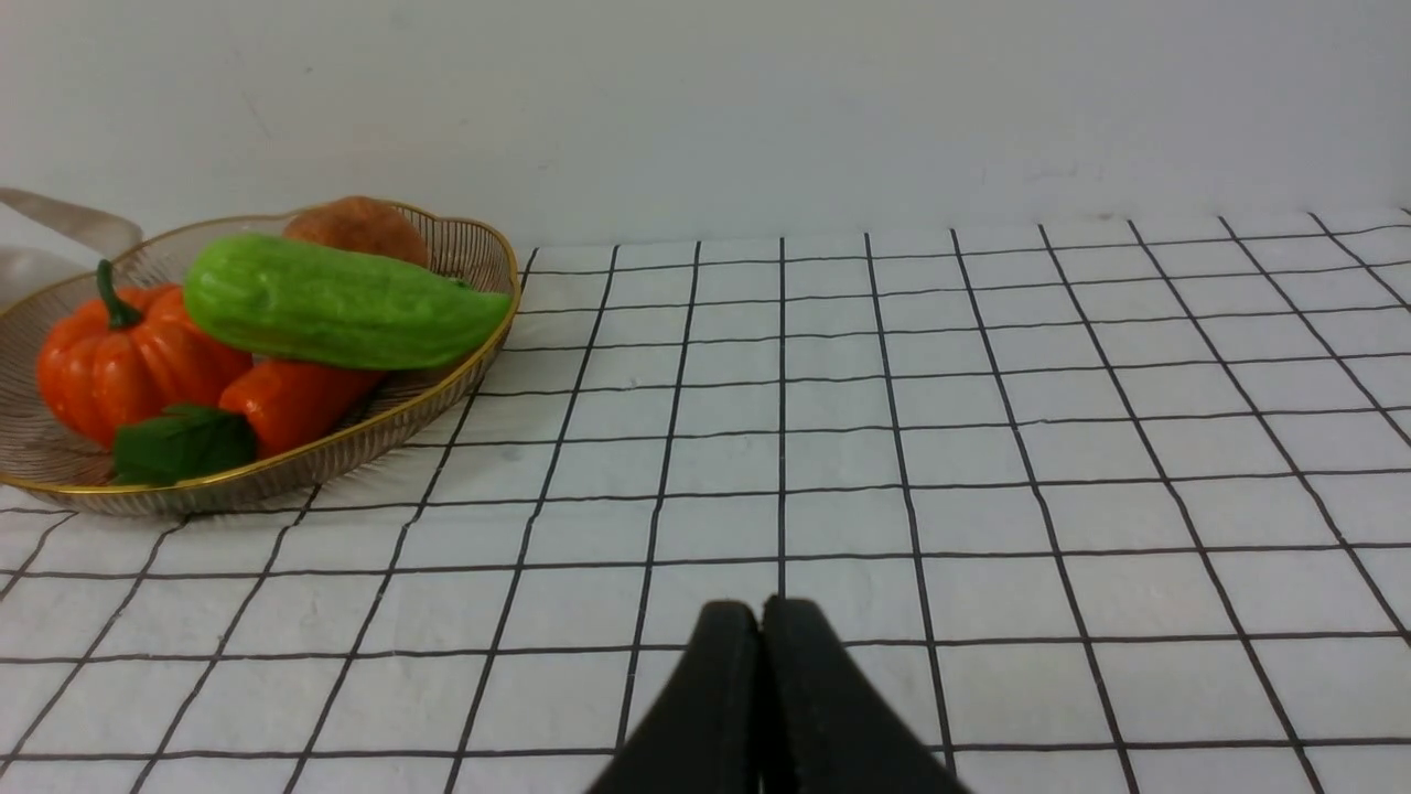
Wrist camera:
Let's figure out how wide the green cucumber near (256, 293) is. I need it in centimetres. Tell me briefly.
The green cucumber near (256, 293) is roughly 4.9 centimeters across.

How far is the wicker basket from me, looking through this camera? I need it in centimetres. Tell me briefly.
From the lens, the wicker basket is about 43.5 centimeters away.

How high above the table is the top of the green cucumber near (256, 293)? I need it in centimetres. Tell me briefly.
The top of the green cucumber near (256, 293) is 9.3 centimeters above the table.

